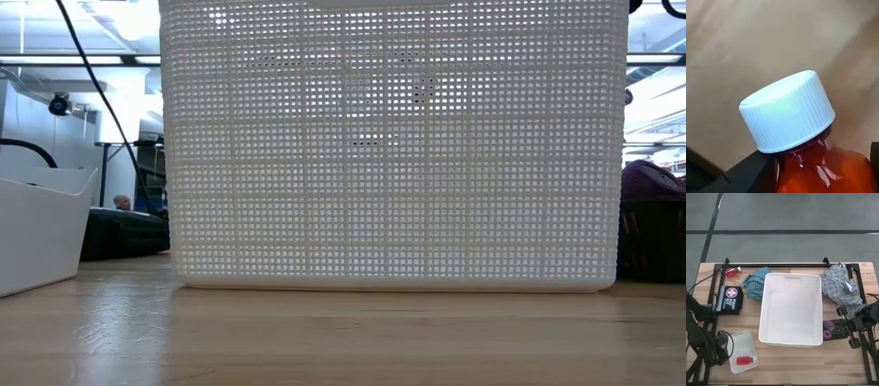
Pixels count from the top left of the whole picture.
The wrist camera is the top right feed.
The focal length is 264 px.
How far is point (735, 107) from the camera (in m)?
0.124
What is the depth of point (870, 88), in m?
0.122
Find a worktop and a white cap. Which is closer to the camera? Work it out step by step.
Worktop: pixel (686, 54), depth: about 11.3 cm
White cap: pixel (786, 110), depth: about 8.5 cm
Depths: 8.5 < 11.3
Closer to the camera: white cap
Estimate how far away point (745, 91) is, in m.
0.121
